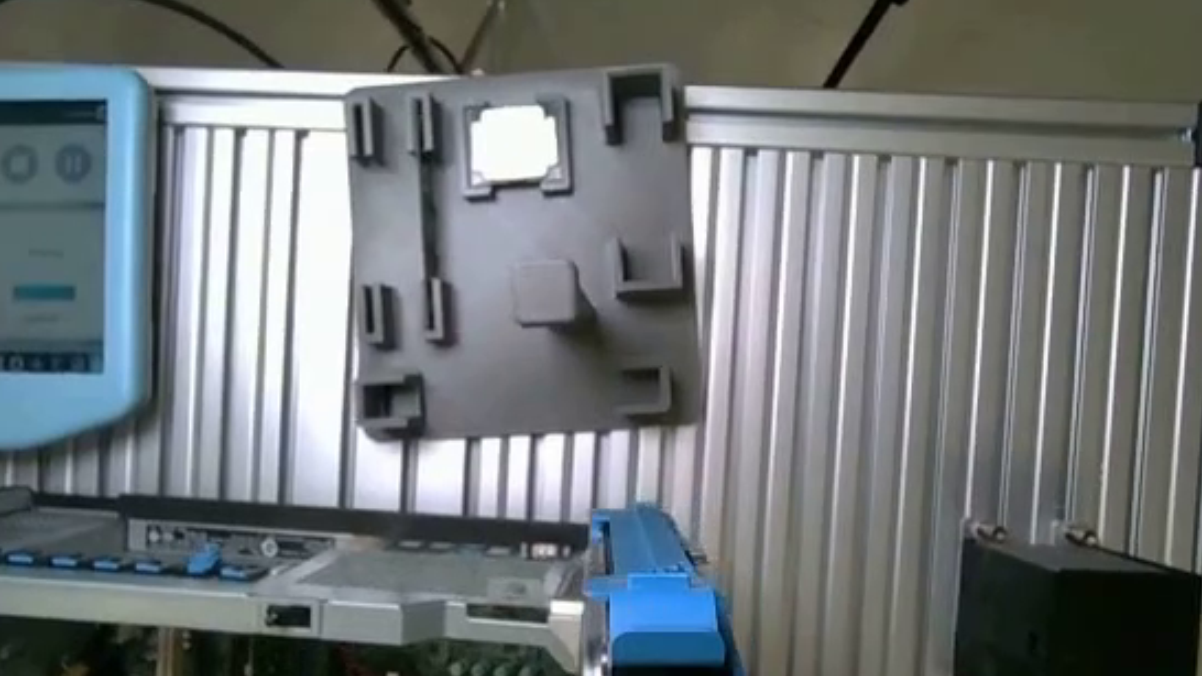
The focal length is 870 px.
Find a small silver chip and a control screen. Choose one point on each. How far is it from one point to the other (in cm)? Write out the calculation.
Small silver chip: at (514, 146), depth ≈ 51.3 cm
Control screen: at (7, 247), depth ≈ 51.8 cm
Offset across the image ≈ 31.2 cm
Depth offset = 51.8 − 51.3 = 0.5 cm
Total distance = √(offset across the image² + depth offset²) = √(31.2² + 0.5²) = 31.2 cm
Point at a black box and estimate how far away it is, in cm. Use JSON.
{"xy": [1079, 637], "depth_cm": 42.0}
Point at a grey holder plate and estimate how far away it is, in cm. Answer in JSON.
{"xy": [527, 271], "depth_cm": 39.1}
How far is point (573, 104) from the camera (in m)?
0.522
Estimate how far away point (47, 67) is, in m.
0.524
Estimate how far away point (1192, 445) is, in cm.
51.1
